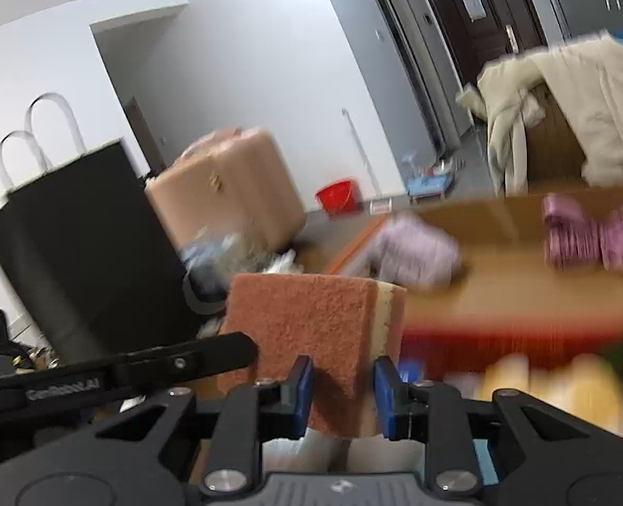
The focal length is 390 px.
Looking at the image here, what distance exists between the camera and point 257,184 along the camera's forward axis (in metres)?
0.682

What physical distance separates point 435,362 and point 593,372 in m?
0.125

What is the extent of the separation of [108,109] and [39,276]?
2.668 metres

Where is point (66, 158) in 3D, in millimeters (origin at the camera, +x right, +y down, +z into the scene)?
(-1711, -669, 2286)

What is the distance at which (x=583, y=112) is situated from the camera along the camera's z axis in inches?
30.88

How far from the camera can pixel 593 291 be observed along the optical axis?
0.962ft

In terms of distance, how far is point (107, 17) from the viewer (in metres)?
2.446

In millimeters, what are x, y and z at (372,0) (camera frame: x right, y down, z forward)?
(476, -2207, 2875)

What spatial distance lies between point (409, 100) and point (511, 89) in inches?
97.41

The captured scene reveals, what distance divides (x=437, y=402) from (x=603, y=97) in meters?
1.049

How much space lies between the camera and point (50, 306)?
43.6 centimetres

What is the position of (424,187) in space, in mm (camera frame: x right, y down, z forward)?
(836, -493, 2805)

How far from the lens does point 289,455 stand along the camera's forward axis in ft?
0.777

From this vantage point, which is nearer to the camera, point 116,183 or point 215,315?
point 116,183

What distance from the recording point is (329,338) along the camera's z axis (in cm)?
15.2

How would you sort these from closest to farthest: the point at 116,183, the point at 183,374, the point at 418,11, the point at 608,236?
the point at 183,374, the point at 608,236, the point at 116,183, the point at 418,11

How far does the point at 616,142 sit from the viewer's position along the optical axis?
731 mm

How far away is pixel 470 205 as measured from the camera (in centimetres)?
43.3

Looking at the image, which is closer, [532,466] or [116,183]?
[532,466]

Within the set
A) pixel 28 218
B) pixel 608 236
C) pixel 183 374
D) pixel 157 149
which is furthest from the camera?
pixel 157 149

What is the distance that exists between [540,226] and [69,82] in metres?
3.030

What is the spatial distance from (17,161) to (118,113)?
87.6cm
